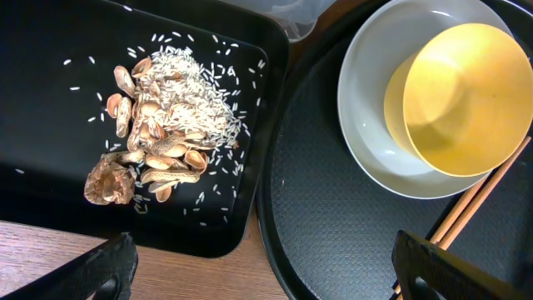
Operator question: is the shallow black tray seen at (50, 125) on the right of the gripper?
No.
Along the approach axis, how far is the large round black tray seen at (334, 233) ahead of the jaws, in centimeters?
13.0
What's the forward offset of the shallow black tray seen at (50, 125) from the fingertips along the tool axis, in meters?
0.135
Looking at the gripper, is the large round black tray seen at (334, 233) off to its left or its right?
right
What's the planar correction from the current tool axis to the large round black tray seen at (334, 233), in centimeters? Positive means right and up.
[6.6, -11.6]
